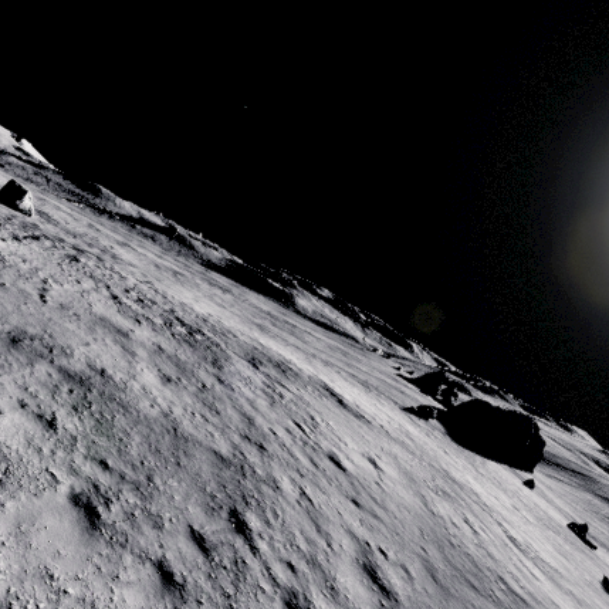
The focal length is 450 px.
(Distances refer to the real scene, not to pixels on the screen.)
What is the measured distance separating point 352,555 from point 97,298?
47.8 feet

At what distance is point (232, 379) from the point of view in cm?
1833

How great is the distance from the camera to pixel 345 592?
29.6 feet

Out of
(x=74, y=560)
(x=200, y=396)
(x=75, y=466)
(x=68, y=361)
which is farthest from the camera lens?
(x=200, y=396)

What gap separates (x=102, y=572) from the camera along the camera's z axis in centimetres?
651

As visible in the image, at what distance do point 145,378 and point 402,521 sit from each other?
9147mm

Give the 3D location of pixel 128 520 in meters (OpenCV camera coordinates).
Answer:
(-2.99, 3.75, 7.79)

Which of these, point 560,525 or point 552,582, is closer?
point 552,582

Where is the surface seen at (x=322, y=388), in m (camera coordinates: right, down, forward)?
(1.23, 5.34, 27.73)

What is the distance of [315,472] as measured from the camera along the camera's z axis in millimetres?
13548

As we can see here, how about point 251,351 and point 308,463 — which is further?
point 251,351

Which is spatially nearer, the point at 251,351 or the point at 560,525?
the point at 251,351

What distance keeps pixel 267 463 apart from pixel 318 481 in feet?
6.30

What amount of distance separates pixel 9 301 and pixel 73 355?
3.18 m

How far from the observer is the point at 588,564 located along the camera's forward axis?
27.9 metres

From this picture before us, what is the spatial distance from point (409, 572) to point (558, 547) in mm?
22261

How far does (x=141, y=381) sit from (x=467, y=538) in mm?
12934

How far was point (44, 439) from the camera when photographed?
854 cm

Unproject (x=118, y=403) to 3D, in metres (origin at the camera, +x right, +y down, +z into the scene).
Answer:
(-4.37, 2.45, 11.12)

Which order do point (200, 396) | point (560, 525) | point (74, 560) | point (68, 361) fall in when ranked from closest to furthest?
1. point (74, 560)
2. point (68, 361)
3. point (200, 396)
4. point (560, 525)

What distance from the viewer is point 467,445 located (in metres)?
44.5

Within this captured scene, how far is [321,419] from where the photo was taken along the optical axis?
1974cm

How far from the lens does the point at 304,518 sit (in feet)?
35.0
